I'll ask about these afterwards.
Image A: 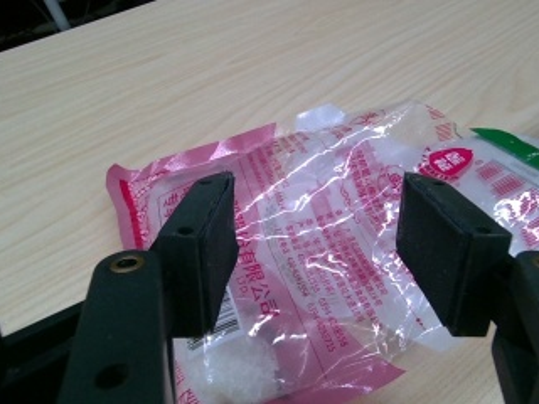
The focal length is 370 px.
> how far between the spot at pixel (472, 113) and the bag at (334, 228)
About 155mm.
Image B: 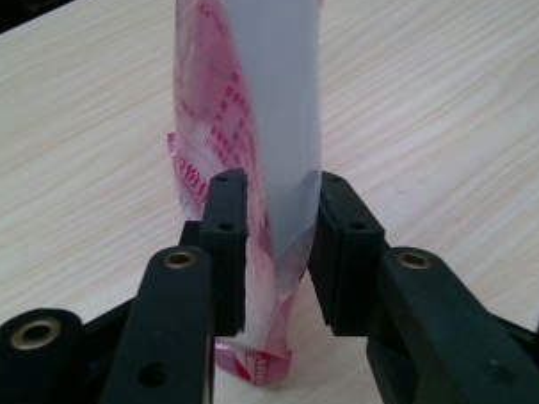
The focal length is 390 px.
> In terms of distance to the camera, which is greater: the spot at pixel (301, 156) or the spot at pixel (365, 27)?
The spot at pixel (365, 27).
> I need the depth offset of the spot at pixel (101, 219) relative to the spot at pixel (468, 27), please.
About -49mm.
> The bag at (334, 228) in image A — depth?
About 173mm.
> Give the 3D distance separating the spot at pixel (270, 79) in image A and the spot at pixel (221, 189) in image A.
About 221mm.
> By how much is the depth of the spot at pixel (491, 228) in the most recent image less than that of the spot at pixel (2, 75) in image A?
159mm.
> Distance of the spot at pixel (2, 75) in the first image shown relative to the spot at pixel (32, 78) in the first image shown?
About 32mm.
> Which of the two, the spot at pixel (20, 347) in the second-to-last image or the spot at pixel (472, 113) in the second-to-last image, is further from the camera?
The spot at pixel (472, 113) in the second-to-last image.
